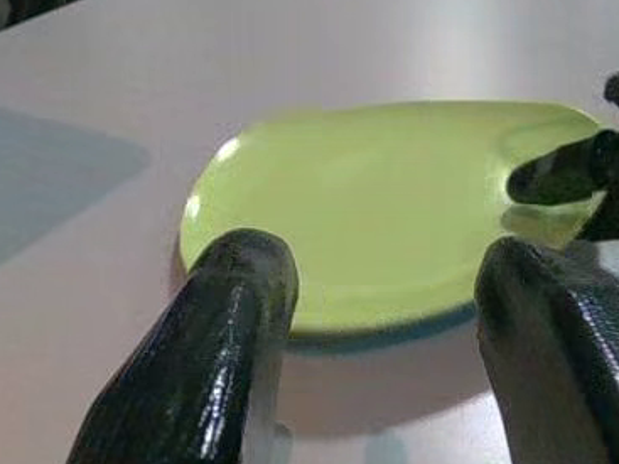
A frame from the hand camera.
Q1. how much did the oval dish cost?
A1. I can't tell the dish's price from a photo.

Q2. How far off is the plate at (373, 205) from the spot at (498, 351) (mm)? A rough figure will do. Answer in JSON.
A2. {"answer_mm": 271}

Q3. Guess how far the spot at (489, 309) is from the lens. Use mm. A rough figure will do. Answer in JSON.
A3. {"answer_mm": 96}

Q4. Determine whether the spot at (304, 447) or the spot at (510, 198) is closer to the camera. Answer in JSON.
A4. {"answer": "spot at (304, 447)"}

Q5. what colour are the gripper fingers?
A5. The gripper fingers are black.

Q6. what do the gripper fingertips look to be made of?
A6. Probably rubber or plastic

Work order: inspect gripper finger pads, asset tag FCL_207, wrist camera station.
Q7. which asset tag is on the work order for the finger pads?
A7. The asset tag on the work order is FCL_207.

